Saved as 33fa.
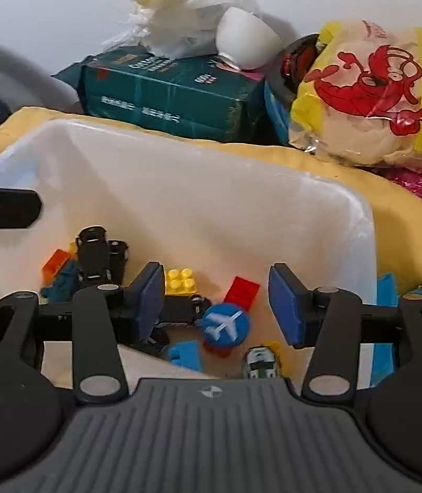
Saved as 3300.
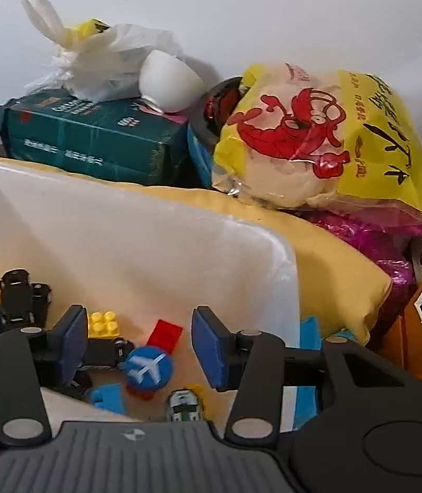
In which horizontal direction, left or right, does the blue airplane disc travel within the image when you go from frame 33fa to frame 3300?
Left
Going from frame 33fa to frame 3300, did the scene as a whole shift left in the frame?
Yes
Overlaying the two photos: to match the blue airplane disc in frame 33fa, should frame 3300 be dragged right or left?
Right
